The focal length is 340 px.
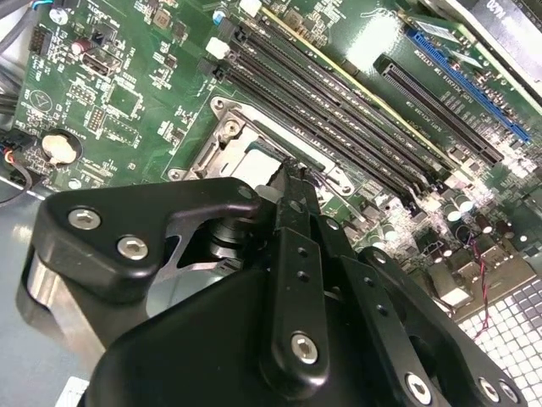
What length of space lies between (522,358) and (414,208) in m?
0.103

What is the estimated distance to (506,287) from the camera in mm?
213

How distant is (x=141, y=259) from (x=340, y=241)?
0.225 ft

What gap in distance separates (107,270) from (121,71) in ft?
0.490

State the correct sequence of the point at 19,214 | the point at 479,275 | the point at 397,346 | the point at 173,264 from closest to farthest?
1. the point at 397,346
2. the point at 173,264
3. the point at 19,214
4. the point at 479,275

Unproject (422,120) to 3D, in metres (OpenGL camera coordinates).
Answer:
(0.085, 0.045, -0.187)

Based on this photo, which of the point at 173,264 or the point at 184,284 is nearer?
the point at 173,264

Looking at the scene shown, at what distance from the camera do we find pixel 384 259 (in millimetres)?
116

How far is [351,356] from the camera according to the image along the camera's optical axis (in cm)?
7.4

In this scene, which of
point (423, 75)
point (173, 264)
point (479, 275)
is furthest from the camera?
point (479, 275)

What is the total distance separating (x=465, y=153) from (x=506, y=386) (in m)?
0.149

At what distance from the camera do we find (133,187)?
86 millimetres

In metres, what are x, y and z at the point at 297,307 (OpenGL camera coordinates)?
(0.006, -0.022, -0.071)

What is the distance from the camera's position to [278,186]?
14.7 centimetres

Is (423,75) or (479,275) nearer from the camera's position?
(423,75)

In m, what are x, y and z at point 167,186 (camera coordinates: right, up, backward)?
(-0.028, 0.004, -0.093)

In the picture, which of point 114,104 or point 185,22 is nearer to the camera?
point 185,22

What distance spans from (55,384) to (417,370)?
16.9 cm

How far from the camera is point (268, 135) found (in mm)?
193

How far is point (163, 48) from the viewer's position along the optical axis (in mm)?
171

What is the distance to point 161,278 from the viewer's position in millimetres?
92

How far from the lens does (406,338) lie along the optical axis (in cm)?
7.7

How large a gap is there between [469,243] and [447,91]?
98 mm
